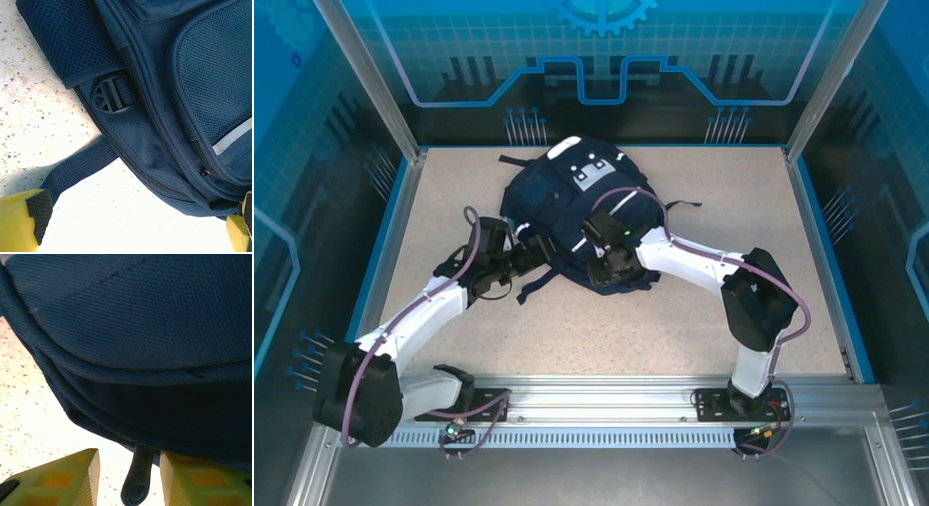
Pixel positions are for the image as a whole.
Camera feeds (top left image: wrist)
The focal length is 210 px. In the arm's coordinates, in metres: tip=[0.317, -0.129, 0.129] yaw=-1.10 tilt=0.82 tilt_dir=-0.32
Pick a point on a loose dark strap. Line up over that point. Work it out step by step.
Loose dark strap: at (80, 165)
Spot straight below the gripper: (69, 170)
Gap right in the image ≈ 0.009 m
Gap up in the image ≈ 0.003 m
Image right, in the arm's axes = (cos(yaw), sin(yaw)) = (cos(-1.10), sin(-1.10)) = (0.454, -0.891)
Image up, in the arm's axes = (-sin(yaw), cos(yaw)) = (0.891, 0.454)
Move = gap right × image right + gap up × image up = 0.009 × (0.454, -0.891) + 0.003 × (0.891, 0.454) = (0.007, -0.007) m
New position = tip + move = (0.317, -0.129) + (0.007, -0.007) = (0.324, -0.136) m
Length of the move = √(0.007² + (-0.007)²) = 0.010 m
Lined up before the move (within 0.02 m)? 0.010 < 0.02, so yes
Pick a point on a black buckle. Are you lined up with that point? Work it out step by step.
Black buckle: at (110, 96)
Spot straight below the gripper: (69, 170)
Gap right in the image ≈ 0.014 m
Gap up in the image ≈ 0.060 m
Image right, in the arm's axes = (cos(yaw), sin(yaw)) = (cos(-1.10), sin(-1.10)) = (0.454, -0.891)
Image up, in the arm's axes = (-sin(yaw), cos(yaw)) = (0.891, 0.454)
Move = gap right × image right + gap up × image up = 0.014 × (0.454, -0.891) + 0.060 × (0.891, 0.454) = (0.060, 0.015) m
New position = tip + move = (0.317, -0.129) + (0.060, 0.015) = (0.377, -0.114) m
Length of the move = √(0.060² + 0.015²) = 0.062 m
Lined up (within 0.02 m)? 0.062 ≥ 0.02, so no
